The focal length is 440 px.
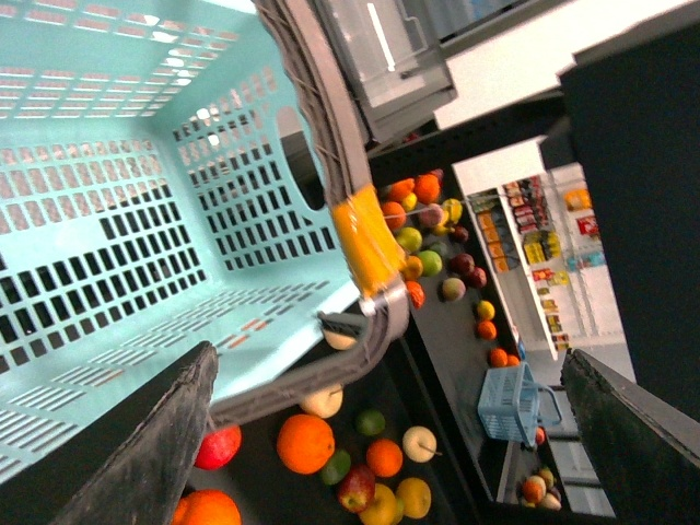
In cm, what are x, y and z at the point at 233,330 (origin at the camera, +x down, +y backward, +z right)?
(5.1, -35.0, -9.3)

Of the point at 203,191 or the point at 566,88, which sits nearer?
the point at 566,88

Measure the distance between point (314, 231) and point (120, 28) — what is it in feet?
0.76

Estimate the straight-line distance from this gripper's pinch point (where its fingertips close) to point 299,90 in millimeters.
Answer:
149

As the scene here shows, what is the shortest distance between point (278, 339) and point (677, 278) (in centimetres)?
33.8

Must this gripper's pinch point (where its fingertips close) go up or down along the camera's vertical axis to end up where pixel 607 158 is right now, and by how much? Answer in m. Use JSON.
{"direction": "up", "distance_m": 0.112}

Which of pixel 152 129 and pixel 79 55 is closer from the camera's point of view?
pixel 79 55

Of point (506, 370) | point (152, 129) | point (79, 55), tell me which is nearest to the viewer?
point (79, 55)

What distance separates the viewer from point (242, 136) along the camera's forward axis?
445 mm

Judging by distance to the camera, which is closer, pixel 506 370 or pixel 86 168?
pixel 86 168

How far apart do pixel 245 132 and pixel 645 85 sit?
1.146ft

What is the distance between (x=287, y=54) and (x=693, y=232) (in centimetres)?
34.7

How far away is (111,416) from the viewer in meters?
0.07

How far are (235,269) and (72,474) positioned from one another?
0.45 metres

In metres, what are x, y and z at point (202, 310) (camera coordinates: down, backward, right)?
(0.044, -0.439, -0.148)

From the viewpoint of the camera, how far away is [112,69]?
353 millimetres

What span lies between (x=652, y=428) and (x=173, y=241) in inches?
18.42

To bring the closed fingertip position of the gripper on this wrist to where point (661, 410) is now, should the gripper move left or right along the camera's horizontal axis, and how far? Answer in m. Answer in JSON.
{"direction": "right", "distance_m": 0.047}

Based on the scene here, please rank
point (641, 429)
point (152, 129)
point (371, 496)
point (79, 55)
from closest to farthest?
1. point (641, 429)
2. point (79, 55)
3. point (152, 129)
4. point (371, 496)

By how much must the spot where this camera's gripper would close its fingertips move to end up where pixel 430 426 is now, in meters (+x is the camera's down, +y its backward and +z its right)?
(0.384, -1.007, 0.197)

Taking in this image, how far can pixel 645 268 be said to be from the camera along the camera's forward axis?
0.38 meters

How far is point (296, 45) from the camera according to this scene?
0.660 ft

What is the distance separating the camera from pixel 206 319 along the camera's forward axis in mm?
399

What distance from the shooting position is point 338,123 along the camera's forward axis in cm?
20.5

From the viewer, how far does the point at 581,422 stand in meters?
0.09

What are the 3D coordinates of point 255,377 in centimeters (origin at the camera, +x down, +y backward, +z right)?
(6.7, -26.5, -5.7)

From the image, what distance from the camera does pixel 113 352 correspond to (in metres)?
0.37
